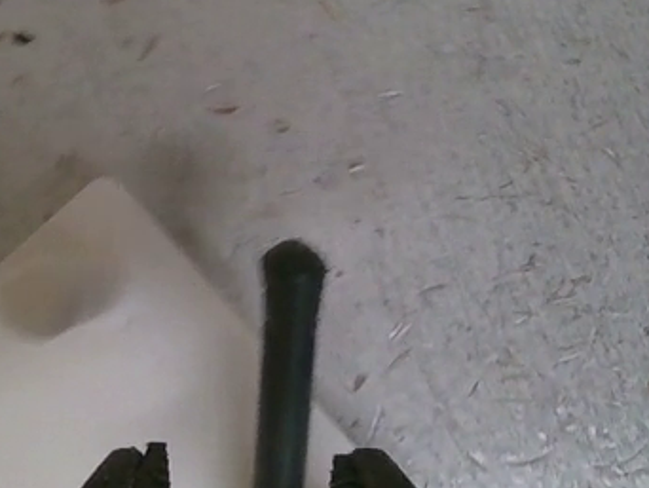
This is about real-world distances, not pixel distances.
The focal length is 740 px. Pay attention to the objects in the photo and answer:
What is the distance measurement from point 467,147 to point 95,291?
103 mm

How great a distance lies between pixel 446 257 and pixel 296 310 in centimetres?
5.9

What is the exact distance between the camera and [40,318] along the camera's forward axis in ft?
0.576

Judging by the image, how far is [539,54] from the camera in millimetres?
202

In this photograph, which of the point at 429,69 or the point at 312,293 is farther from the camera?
the point at 429,69

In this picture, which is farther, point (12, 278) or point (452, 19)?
point (452, 19)

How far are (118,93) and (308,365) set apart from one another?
8.7 centimetres

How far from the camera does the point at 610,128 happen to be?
0.668ft

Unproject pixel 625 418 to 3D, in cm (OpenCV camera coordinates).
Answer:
(7.8, 4.6, 20.1)

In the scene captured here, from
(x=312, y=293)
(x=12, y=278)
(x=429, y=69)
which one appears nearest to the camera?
(x=312, y=293)

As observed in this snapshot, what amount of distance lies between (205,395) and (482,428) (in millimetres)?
73

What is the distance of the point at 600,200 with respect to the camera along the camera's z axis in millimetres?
202

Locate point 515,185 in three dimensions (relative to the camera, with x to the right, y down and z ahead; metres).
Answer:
(0.050, -0.016, 0.200)

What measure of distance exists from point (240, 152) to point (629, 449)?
128 mm

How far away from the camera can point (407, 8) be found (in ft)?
0.650

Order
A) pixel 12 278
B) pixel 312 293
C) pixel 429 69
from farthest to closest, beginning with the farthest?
pixel 429 69 → pixel 12 278 → pixel 312 293

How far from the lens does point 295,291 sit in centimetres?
15.1

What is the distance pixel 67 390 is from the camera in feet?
0.575

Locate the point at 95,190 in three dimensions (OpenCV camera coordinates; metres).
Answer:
(-0.058, -0.013, 0.183)

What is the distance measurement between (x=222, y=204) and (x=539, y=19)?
0.321 ft

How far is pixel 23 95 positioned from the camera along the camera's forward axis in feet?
0.607

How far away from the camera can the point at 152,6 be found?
19.0cm

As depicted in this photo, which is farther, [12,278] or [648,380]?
[648,380]
